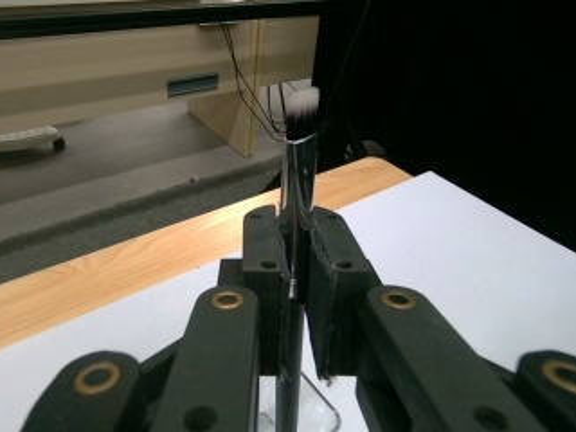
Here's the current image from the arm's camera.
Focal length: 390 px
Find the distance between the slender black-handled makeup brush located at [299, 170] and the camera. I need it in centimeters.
9.0 cm or so.
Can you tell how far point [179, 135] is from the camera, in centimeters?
Point [179, 135] sits about 188.9 cm away.
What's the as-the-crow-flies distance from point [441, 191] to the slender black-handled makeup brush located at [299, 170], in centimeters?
That's roughly 53.1 cm.
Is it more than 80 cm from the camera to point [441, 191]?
nope
